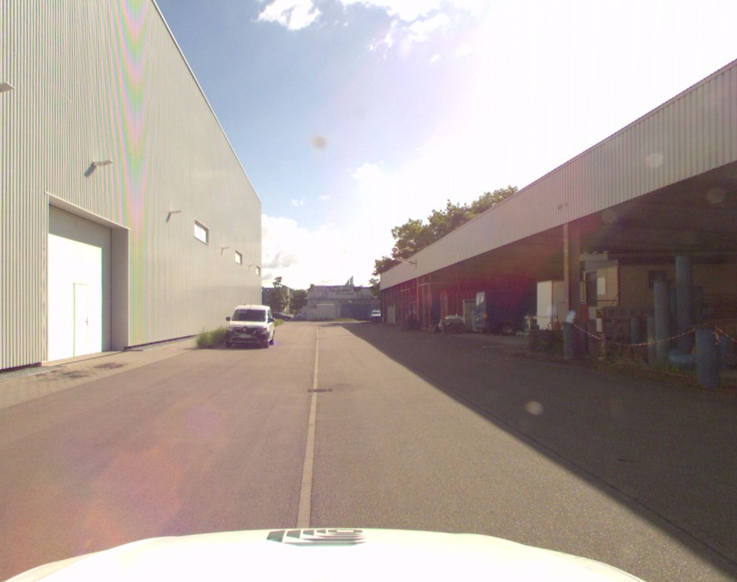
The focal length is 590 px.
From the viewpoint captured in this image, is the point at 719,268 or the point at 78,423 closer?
the point at 78,423

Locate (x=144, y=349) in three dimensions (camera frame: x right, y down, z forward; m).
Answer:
(-8.28, 2.14, 20.68)

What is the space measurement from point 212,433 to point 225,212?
36.8m

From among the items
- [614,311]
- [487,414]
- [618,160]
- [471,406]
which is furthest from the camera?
[614,311]

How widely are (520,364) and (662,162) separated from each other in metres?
5.51

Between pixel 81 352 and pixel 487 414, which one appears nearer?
pixel 487 414

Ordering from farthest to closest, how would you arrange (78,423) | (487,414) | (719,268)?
(719,268), (487,414), (78,423)

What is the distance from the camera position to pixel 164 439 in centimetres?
676

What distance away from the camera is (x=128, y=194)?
2067cm

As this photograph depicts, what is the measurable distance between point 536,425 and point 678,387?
4431mm

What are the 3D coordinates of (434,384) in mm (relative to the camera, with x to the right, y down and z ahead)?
(1241, 1849, 11777)

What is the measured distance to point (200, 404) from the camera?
948cm

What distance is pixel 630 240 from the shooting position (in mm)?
31663

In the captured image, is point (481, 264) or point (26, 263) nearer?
point (26, 263)

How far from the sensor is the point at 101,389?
34.8 feet

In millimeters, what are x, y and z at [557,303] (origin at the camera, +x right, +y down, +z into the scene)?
(6708, 485, 22110)

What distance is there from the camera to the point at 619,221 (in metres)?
26.9

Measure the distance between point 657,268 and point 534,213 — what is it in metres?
4.06

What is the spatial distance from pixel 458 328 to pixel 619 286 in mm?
15089

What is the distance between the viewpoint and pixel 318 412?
9.10m

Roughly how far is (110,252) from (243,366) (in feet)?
26.4

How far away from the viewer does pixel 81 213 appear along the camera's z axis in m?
17.2

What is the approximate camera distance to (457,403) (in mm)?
9541
